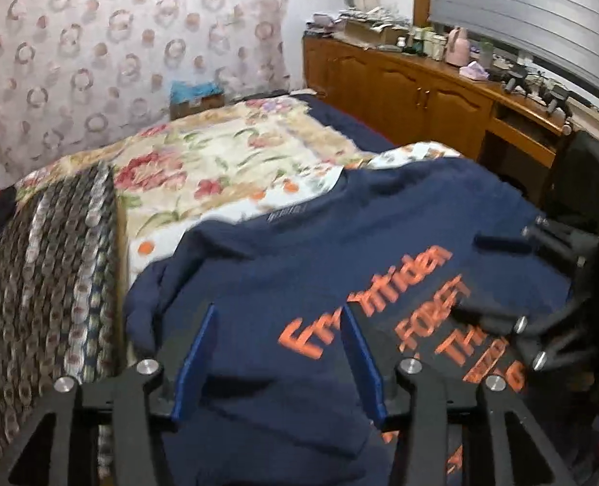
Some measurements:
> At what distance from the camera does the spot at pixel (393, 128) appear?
Approximately 1.64 m
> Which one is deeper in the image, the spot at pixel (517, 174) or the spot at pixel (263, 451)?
The spot at pixel (517, 174)
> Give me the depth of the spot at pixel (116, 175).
Approximately 0.94 m
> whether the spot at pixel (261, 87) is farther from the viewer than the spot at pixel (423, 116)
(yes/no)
Yes
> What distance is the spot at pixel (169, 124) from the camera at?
Approximately 1.19 m
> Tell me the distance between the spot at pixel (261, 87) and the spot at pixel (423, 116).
Approximately 1.20 m
